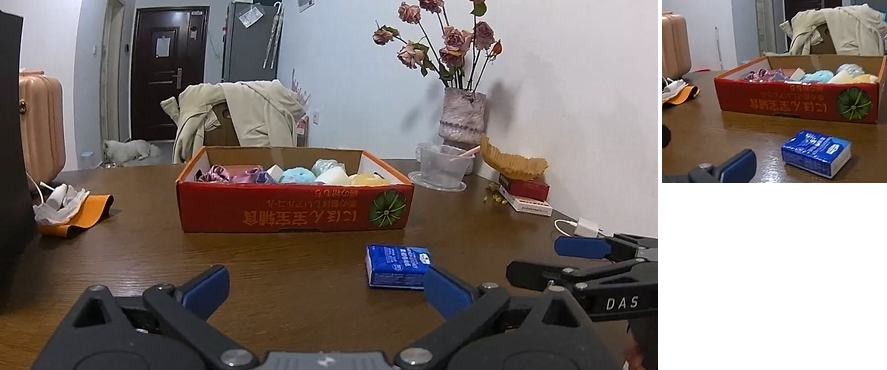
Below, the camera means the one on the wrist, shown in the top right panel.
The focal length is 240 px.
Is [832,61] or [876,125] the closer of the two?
[876,125]

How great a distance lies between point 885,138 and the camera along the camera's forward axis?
331mm

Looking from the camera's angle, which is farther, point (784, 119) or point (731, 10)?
point (731, 10)

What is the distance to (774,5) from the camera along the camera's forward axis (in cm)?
444.7

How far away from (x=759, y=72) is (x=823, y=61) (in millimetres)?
164

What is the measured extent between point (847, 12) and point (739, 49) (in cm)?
217.8

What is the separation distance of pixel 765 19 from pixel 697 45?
1539mm

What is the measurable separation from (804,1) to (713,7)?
2.33m

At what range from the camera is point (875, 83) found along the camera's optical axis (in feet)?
1.16

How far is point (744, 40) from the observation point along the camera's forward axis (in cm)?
334.2

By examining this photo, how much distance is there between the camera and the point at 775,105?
0.45m

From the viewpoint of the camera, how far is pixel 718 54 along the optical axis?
3187 millimetres

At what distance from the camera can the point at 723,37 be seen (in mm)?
3095

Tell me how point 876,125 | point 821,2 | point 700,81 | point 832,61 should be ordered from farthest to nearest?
point 821,2 > point 700,81 > point 832,61 > point 876,125

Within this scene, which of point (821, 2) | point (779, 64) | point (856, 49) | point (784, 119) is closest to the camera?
point (784, 119)

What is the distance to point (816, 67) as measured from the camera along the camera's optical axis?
62.8cm

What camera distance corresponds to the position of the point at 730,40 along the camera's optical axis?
308.2 cm

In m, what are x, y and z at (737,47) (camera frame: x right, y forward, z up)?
(-0.503, 3.141, 0.568)

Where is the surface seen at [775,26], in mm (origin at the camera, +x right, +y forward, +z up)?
(-9, 4513, 1221)

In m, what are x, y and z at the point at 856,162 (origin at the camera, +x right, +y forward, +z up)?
(0.103, 0.291, -0.092)

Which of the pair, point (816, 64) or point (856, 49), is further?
point (856, 49)

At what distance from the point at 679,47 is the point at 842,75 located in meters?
0.60

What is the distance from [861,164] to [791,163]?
0.09m
